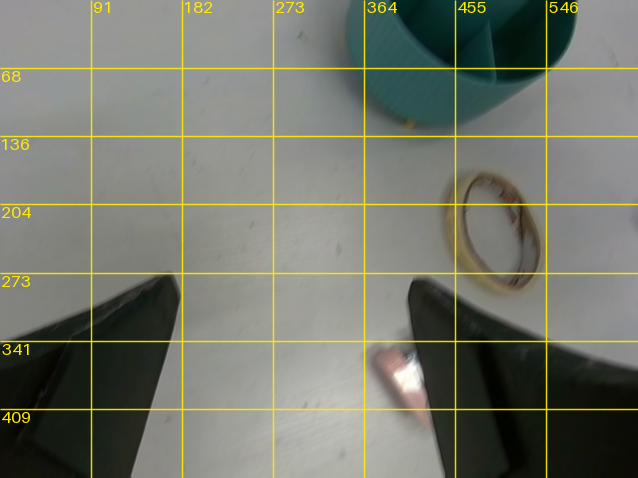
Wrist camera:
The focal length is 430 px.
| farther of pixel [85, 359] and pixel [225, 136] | pixel [225, 136] |
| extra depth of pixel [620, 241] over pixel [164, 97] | 8 cm |
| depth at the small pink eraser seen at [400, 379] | 30 cm |
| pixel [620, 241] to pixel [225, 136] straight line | 37 cm |
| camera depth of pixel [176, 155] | 31 cm |
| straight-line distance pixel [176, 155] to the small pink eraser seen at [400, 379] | 23 cm |
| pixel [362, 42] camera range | 30 cm |
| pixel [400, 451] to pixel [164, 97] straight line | 32 cm |
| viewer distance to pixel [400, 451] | 32 cm |
